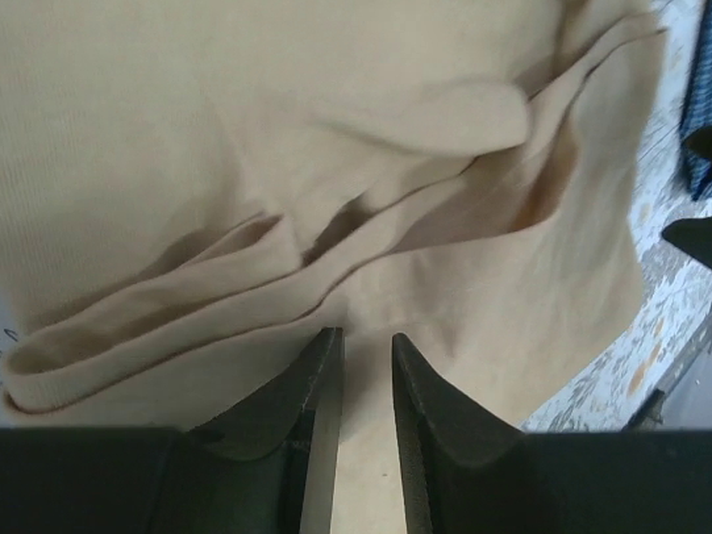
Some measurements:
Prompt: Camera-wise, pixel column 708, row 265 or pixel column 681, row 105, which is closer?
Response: pixel column 708, row 265

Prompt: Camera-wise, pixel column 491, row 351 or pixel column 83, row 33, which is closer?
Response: pixel column 83, row 33

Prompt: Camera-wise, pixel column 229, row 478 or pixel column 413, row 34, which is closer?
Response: pixel column 229, row 478

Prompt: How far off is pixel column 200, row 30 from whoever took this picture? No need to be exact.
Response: 11cm

